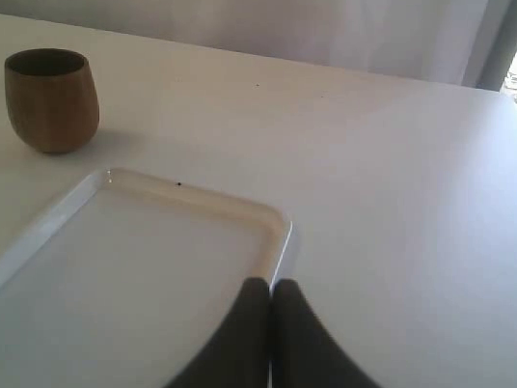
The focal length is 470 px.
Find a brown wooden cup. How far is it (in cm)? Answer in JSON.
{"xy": [51, 99], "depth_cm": 40.3}
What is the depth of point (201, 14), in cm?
70.5
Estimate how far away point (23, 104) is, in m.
0.400
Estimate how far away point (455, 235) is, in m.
0.406
